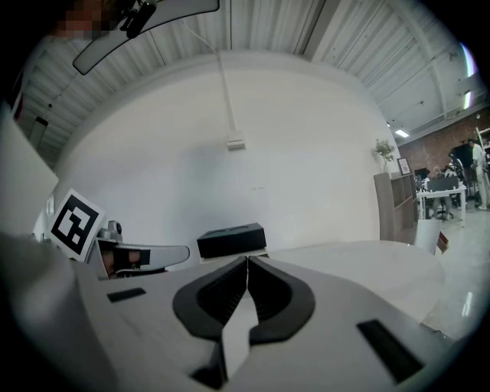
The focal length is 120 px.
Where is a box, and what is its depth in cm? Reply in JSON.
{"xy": [231, 240], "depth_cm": 38.6}
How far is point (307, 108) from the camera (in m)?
0.61
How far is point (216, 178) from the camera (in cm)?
54.6
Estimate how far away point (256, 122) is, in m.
0.58
